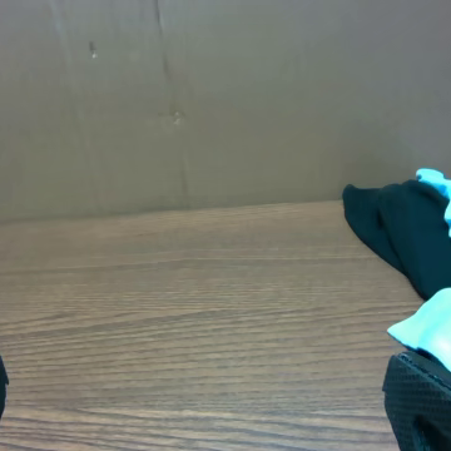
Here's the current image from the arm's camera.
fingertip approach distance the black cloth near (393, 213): 368 mm
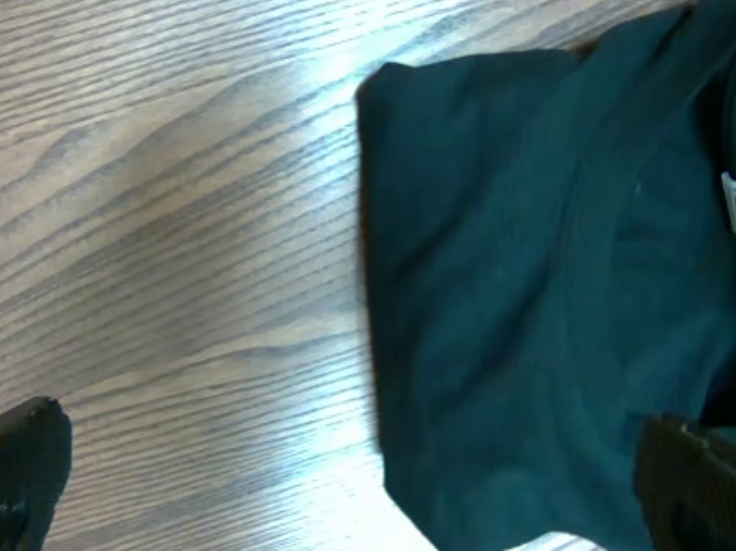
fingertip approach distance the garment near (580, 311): 163 mm
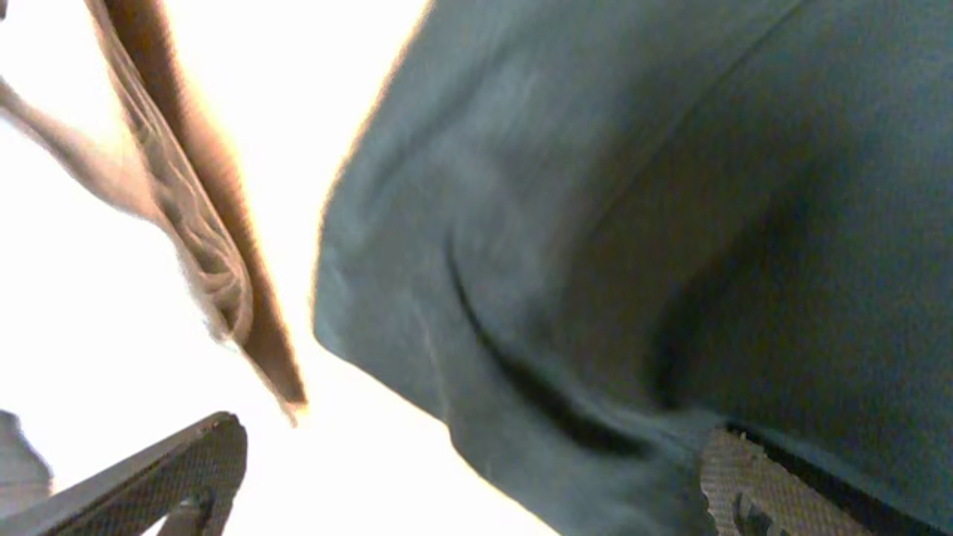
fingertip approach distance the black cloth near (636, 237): 53 mm
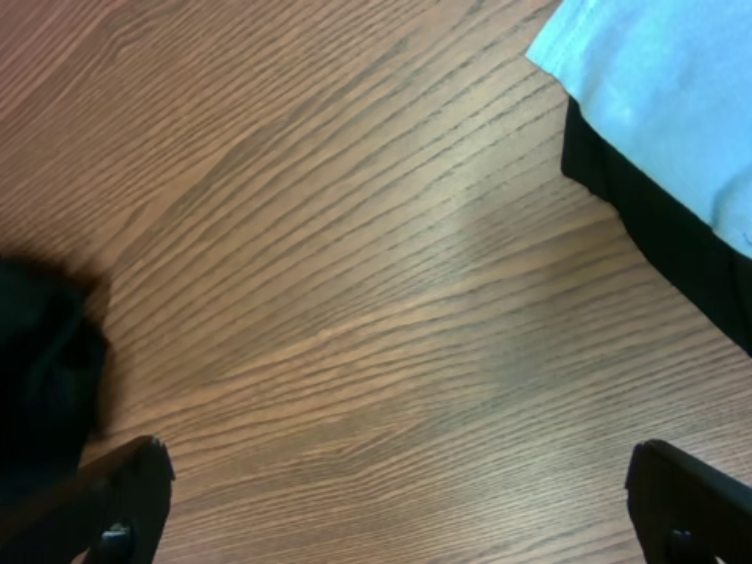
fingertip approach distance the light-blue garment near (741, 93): 142 mm
